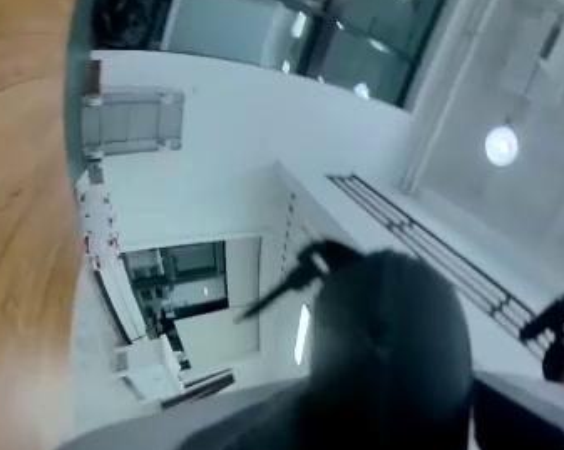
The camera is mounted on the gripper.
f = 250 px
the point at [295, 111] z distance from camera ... 3.1 m.
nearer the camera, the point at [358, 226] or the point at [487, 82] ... The point at [358, 226].
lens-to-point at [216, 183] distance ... 3.2 m.
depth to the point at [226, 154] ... 3.1 m.
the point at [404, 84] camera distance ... 3.5 m.
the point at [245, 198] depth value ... 3.5 m.
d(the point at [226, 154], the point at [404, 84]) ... 2.9 m.
